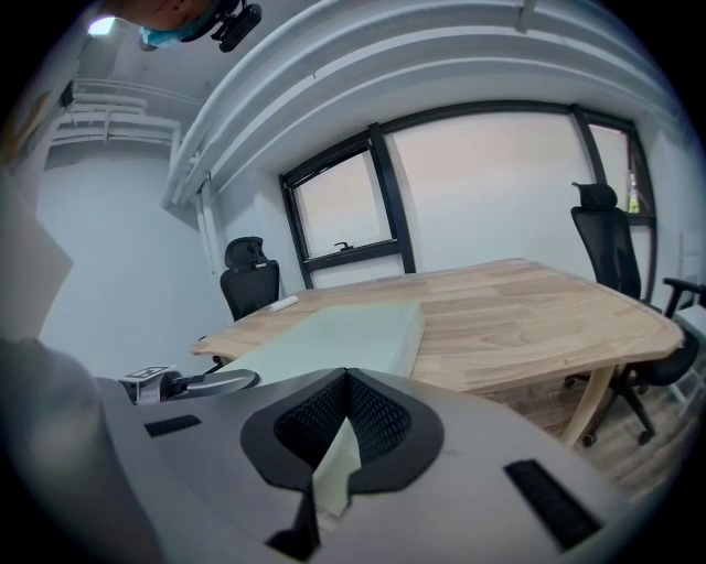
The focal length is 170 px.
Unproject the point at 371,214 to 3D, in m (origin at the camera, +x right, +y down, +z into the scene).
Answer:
(0.132, -0.504, 1.113)

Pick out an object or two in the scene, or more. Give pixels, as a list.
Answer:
- board (353, 329)
- table (517, 308)

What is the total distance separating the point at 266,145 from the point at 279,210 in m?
0.533

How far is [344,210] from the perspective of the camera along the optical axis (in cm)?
117.9

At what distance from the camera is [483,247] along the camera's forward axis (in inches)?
34.66

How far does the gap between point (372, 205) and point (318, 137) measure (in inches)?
24.61

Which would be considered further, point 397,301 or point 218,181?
point 218,181

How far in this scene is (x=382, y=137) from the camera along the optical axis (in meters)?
0.870

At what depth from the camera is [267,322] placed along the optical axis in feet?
1.961

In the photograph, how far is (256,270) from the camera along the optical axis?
36.19 inches

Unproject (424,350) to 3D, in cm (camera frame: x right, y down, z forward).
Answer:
(11.6, 10.6, 24.9)

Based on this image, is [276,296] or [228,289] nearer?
[228,289]

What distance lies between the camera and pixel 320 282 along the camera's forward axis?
1.426 metres

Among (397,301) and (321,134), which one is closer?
(397,301)

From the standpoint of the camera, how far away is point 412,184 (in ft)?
3.115

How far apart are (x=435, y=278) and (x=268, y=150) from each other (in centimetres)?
141.2

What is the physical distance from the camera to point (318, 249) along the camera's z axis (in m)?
1.365

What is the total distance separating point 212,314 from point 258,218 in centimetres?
109.9
